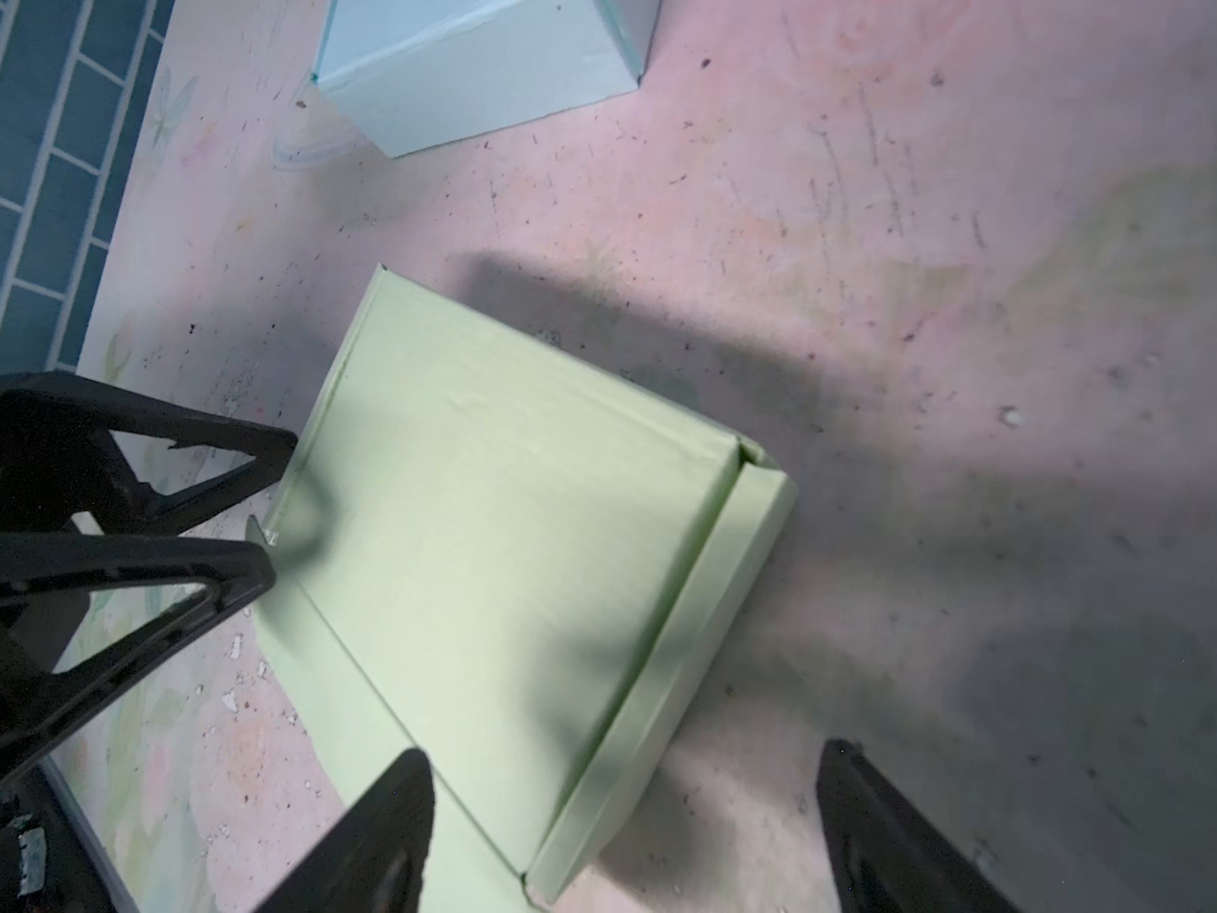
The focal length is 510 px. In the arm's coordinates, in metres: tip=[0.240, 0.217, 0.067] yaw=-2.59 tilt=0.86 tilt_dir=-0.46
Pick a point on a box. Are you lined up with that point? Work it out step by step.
Box: at (436, 71)
Going straight down, the gripper lands at: (643, 756)
Gap right in the image: about -0.091 m
Gap up in the image: about 0.222 m
Image right, in the arm's axes = (cos(yaw), sin(yaw)) = (cos(-2.59), sin(-2.59)) = (-0.852, -0.524)
Image up, in the arm's axes = (-sin(yaw), cos(yaw)) = (0.524, -0.852)
Move = gap right * image right + gap up * image up = -0.091 * (-0.852, -0.524) + 0.222 * (0.524, -0.852) = (0.194, -0.141) m
Target = tip + move = (0.240, 0.217) + (0.194, -0.141) = (0.434, 0.076) m
Distance to move = sqrt(0.194^2 + (-0.141)^2) = 0.240 m
Lined up (within 0.02 m)? 0.240 >= 0.02, so no
